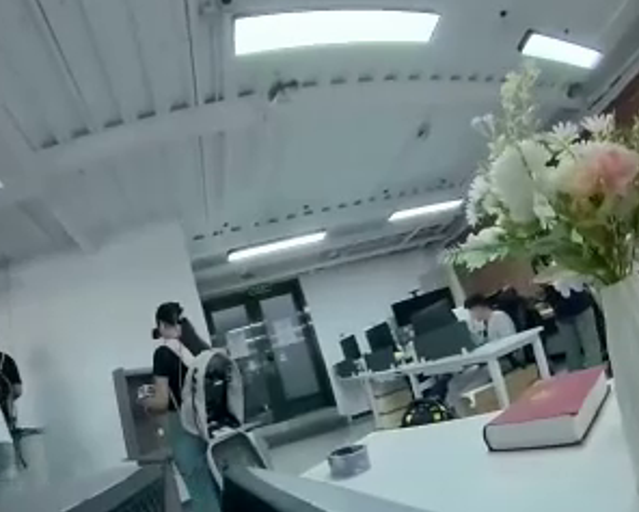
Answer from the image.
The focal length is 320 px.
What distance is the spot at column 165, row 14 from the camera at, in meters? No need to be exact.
Approximately 1.49 m.

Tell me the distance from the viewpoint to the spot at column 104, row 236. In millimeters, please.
Approximately 2878 mm.

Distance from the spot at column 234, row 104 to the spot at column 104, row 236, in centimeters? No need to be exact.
Approximately 192 cm.

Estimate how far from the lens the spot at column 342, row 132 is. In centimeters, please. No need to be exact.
Approximately 318 cm.

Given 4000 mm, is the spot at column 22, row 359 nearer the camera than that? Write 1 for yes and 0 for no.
1

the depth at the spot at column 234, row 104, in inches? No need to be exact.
Approximately 88 in.

